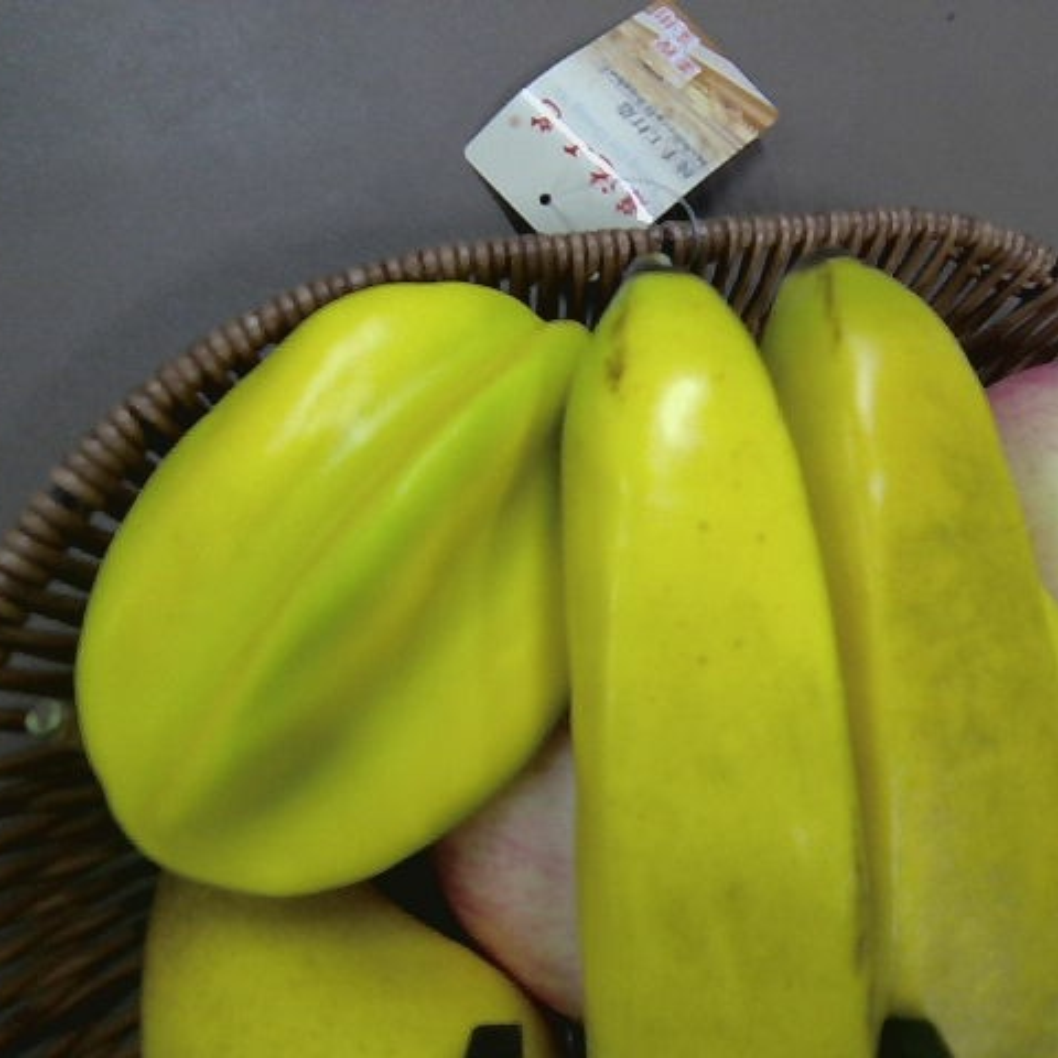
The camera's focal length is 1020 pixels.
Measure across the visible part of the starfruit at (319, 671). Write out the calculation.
Physical span ≈ 9.2 cm
Edge pixels: (307, 892), (342, 298)
Span in pixels = √((342 - 307)² + (892 - 298)²) = 595 px
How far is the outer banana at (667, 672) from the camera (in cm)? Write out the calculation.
Physical span ≈ 3.3 cm
Edge pixels: (571, 678), (837, 662)
Span in pixels = √((837 - 571)² + (678 - 662)²) = 266 px
Distance = focal length · physical span / span in pixels = 1020 · 3.3 / 266 = 12.7 cm
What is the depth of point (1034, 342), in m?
0.256
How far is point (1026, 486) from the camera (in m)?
0.208
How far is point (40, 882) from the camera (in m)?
0.167
